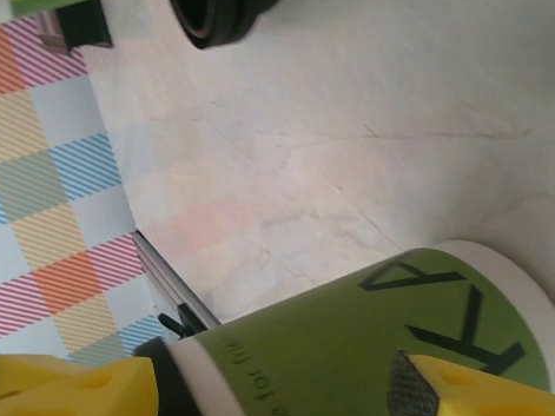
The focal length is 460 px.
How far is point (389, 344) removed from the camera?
11.9 centimetres

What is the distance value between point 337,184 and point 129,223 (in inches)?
24.26

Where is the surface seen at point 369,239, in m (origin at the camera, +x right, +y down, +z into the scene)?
(0.041, 0.014, 0.208)

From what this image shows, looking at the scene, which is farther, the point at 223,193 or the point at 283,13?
the point at 223,193

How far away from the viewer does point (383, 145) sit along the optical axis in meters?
0.18

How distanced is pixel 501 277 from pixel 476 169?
0.112 ft

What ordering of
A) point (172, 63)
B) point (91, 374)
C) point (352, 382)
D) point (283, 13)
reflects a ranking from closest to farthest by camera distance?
point (91, 374) < point (352, 382) < point (283, 13) < point (172, 63)

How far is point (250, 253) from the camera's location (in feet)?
1.11

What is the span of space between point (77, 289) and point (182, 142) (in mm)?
482

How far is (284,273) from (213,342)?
186 millimetres

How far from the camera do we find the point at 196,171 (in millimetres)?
376

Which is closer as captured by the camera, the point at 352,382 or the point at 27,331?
the point at 352,382

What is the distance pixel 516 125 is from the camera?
13.0cm

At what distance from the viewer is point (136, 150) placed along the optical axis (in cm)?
52.3

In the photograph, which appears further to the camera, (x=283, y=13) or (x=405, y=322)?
(x=283, y=13)

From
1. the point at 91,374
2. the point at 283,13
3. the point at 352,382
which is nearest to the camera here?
the point at 91,374

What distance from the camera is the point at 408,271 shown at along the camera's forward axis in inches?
5.60

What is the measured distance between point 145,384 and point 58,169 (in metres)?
0.67

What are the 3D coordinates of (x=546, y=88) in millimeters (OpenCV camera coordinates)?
(69, -30, 119)

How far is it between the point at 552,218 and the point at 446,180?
36 millimetres

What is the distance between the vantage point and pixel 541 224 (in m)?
0.13

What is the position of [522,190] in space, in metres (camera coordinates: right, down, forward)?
(0.071, -0.005, 0.135)

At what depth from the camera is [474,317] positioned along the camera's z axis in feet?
0.43
